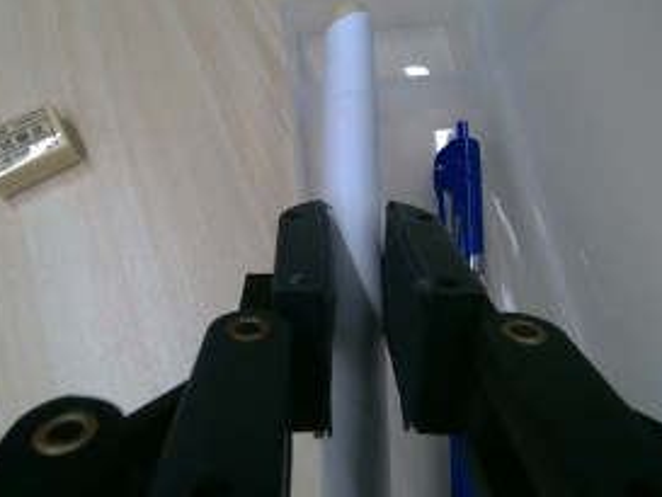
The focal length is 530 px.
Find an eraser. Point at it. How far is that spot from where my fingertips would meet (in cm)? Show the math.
Where the fingertips would meet: pixel (344, 236), depth ~ 11.2 cm
Eraser: pixel (25, 151), depth ~ 18.6 cm
Ahead = object depth - fingertip depth = 18.6 - 11.2 = 7.4 cm
Right of the fingertips ~ -10.7 cm
Down from the fingertips ~ -2.6 cm
Straight-line distance = sqrt(ahead**2 + right**2 + down**2) = sqrt(7.4**2 + (-10.7)**2 + (-2.6)**2) = 13.3 cm
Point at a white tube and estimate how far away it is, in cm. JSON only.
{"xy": [355, 456], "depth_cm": 8.2}
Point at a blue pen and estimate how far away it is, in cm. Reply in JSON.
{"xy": [459, 158], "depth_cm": 18.4}
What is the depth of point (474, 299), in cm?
7.0
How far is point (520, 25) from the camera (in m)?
0.177
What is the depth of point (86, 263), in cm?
18.3
